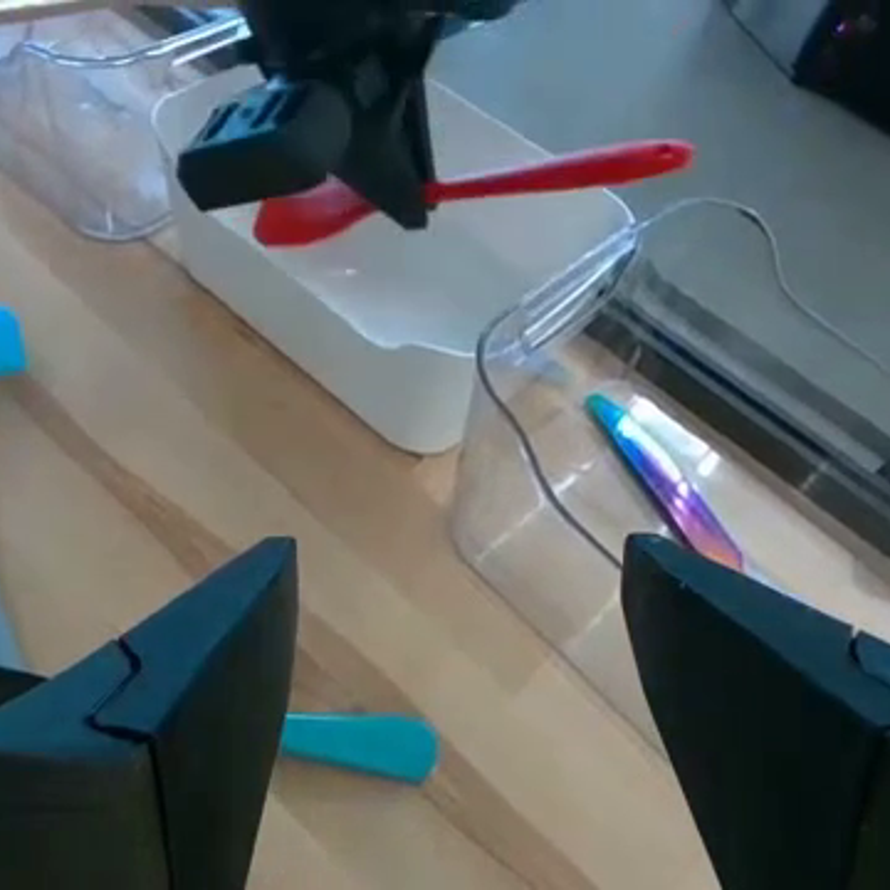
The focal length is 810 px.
Is the purple-and-teal utensil at x=658, y=466 further left than the gripper is? Reply YES or NO.
NO
Give the depth of the purple-and-teal utensil at x=658, y=466 relative to the camera. Tell me briefly.
Its depth is about 37.8 cm.
